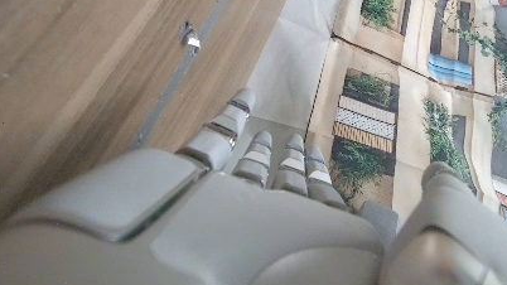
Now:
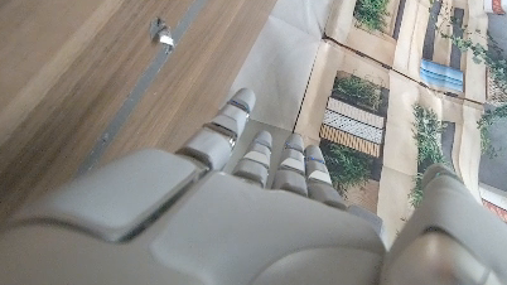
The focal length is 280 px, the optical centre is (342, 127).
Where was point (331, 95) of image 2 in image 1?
[342, 93]
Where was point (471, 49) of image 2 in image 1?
[478, 42]
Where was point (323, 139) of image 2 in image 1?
[336, 136]
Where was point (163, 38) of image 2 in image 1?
[191, 40]
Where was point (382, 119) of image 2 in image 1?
[393, 115]
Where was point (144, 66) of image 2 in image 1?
[173, 67]
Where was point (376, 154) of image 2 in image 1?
[389, 150]
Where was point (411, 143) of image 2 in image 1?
[423, 137]
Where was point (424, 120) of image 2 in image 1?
[435, 114]
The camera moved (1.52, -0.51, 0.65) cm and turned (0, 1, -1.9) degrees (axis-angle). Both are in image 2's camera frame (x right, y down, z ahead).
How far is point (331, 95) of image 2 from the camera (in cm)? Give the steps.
Same point in image 1: (342, 93)
Lens distortion: small
Without the rotation = (342, 93) rotated by (0, -1, 1.9) degrees = (338, 93)
Parallax in x = 338 − 331 = 7 px, too small to triangulate
Depth ≈ 57.5 cm
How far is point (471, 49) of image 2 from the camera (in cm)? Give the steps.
Same point in image 1: (478, 42)
Lens distortion: small, but non-square pixels can throw off triangulation
Depth ≈ 77.5 cm
